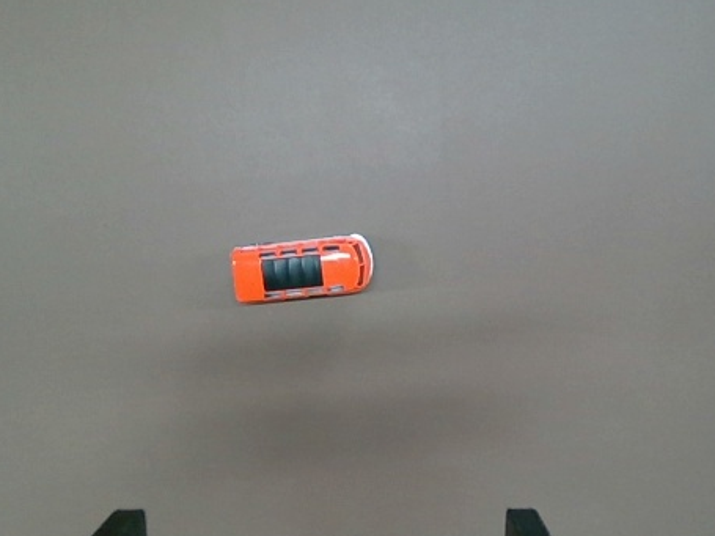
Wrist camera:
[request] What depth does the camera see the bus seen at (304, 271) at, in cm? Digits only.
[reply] 51.3
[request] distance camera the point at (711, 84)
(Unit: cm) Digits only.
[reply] 54.3
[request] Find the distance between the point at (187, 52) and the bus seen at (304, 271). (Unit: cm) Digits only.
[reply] 22.2
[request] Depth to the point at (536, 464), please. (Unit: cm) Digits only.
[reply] 58.5
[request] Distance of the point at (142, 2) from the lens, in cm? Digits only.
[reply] 54.0
